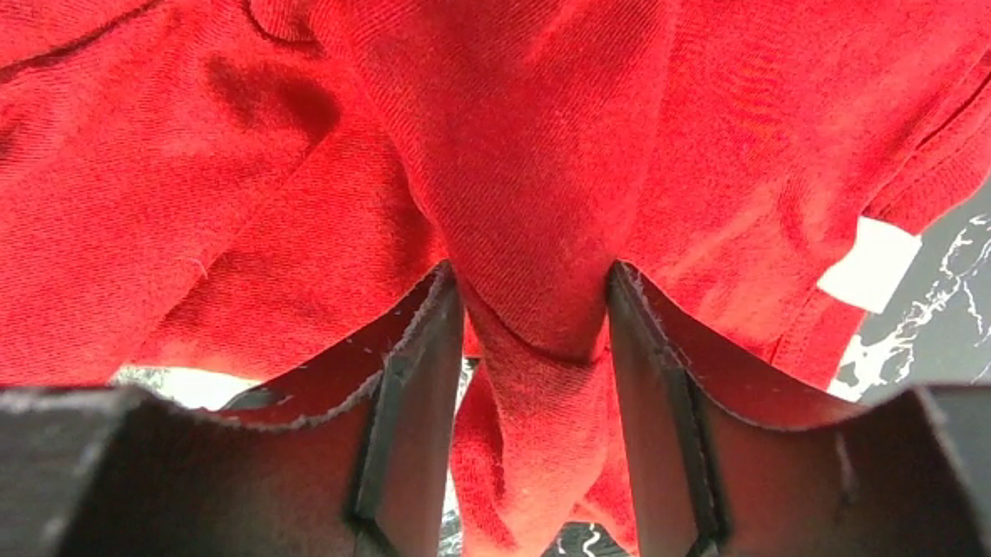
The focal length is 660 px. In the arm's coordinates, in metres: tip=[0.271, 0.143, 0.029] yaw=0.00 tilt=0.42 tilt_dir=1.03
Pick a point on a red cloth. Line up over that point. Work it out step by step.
Red cloth: pixel (548, 34)
Going straight down, the gripper lands at: (534, 278)
Error right in the picture ≈ -0.001 m
Error up in the picture ≈ 0.060 m
Picture right, in the arm's axes = (cos(yaw), sin(yaw)) = (cos(0.00), sin(0.00)) = (1.000, 0.000)
Picture up, in the arm's axes = (-sin(yaw), cos(yaw)) = (0.000, 1.000)
Move = error right × picture right + error up × picture up = -0.001 × (1.000, 0.000) + 0.060 × (0.000, 1.000) = (-0.001, 0.060) m
Goal = tip + move = (0.271, 0.143) + (-0.001, 0.060) = (0.270, 0.203) m
Length of the move = √((-0.001)² + 0.060²) = 0.060 m
Lined up before moving (within 0.02 m)? 0.060 ≥ 0.02, so no
